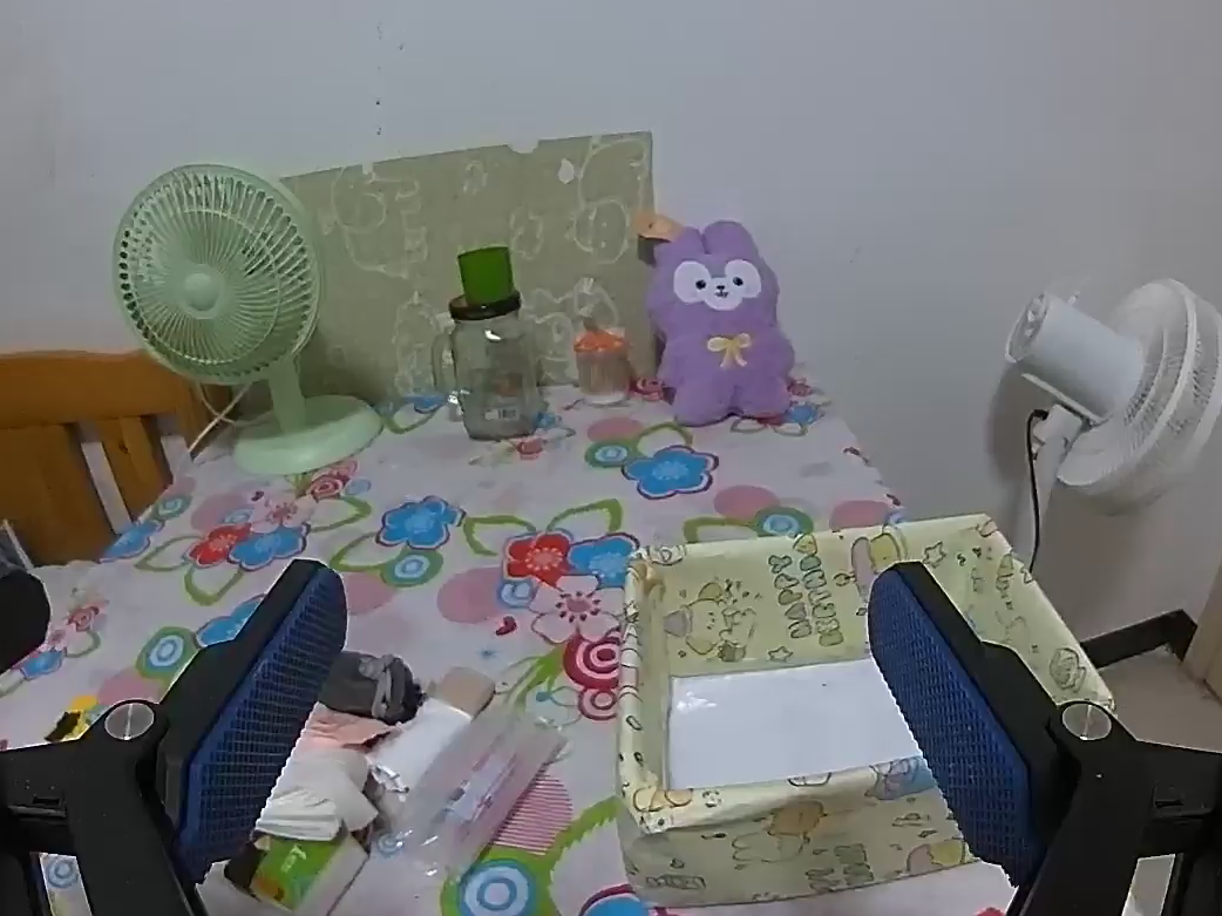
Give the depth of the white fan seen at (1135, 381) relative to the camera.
Depth: 64.6 cm.

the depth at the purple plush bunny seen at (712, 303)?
Close to 71.5 cm.

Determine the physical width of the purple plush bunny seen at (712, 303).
Close to 11.9 cm.

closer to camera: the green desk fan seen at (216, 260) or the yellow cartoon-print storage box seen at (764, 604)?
The yellow cartoon-print storage box sits closer.

